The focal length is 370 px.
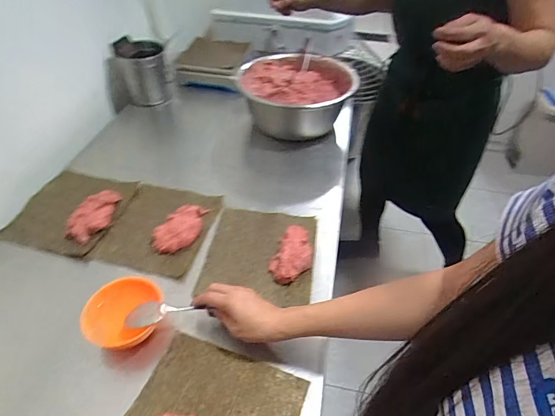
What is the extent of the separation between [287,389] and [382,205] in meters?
1.14

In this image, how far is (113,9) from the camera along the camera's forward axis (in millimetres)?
1081

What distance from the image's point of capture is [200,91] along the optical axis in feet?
3.56

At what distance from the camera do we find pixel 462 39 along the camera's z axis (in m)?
0.57

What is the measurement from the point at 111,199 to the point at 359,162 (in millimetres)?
862

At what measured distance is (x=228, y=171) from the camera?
81.0 centimetres

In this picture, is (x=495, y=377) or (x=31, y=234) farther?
(x=31, y=234)

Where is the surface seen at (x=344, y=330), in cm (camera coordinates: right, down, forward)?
(8.4, 15.3, 46.3)

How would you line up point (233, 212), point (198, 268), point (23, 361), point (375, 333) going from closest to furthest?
1. point (375, 333)
2. point (23, 361)
3. point (198, 268)
4. point (233, 212)

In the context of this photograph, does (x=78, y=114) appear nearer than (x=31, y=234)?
No

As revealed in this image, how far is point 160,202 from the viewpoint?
2.356ft

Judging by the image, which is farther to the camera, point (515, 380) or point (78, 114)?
point (78, 114)

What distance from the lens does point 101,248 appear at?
0.65 meters

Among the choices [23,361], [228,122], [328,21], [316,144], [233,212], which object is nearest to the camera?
[23,361]

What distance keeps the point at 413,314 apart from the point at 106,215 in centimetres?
54.9

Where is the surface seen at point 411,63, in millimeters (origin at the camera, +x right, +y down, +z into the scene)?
(372, -403, 1023)

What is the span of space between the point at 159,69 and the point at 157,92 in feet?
0.23

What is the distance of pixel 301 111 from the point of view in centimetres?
82.2

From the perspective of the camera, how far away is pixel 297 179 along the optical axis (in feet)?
2.68

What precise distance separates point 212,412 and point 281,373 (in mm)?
99

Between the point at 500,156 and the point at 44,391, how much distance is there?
2326 mm

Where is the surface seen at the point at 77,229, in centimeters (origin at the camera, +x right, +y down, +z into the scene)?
(-35.6, 3.8, 65.5)

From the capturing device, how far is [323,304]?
48.1 cm
